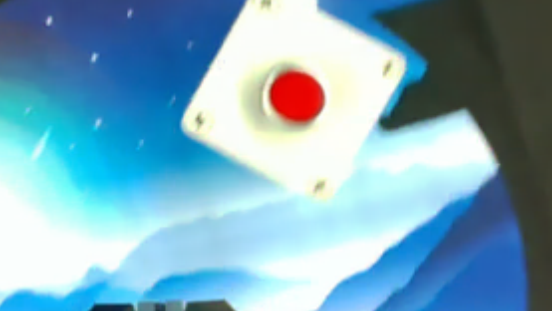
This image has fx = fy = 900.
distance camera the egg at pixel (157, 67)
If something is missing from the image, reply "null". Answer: null
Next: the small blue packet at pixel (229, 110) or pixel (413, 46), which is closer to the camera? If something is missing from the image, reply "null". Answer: null
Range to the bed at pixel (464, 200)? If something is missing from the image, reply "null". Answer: null
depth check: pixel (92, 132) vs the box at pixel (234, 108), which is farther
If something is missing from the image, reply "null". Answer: pixel (92, 132)
